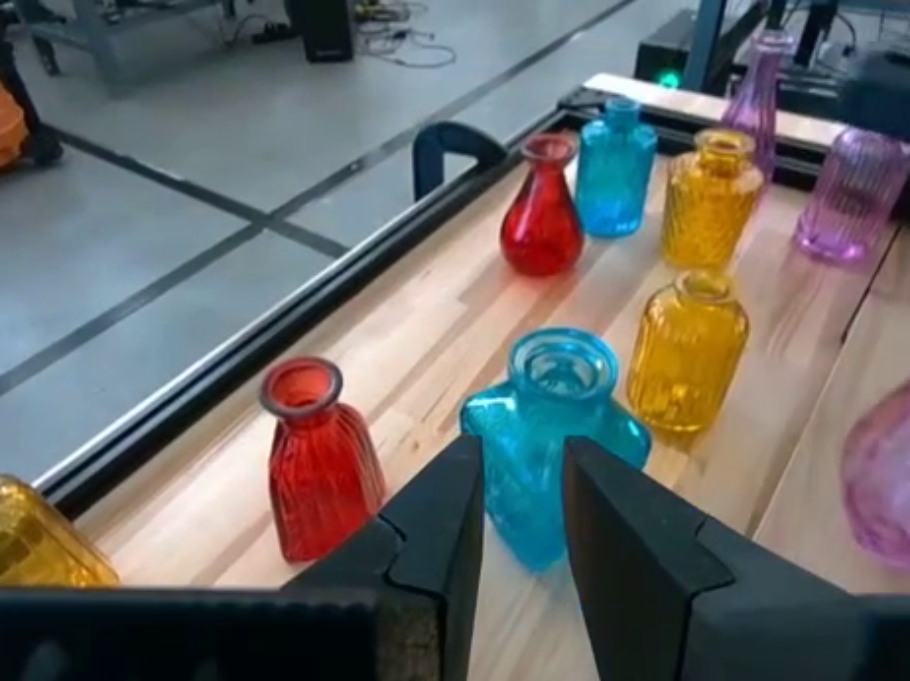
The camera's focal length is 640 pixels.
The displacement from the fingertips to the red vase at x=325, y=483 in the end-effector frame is 81 mm left, 106 mm down and 167 mm forward.
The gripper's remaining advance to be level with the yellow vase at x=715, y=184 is 406 mm.
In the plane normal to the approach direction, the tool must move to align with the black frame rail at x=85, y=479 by 232 mm left and 135 mm down.
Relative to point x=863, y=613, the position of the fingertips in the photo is higher.
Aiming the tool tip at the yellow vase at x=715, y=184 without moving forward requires 175 mm right and 11 mm up.
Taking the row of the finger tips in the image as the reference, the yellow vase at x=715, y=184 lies above it.
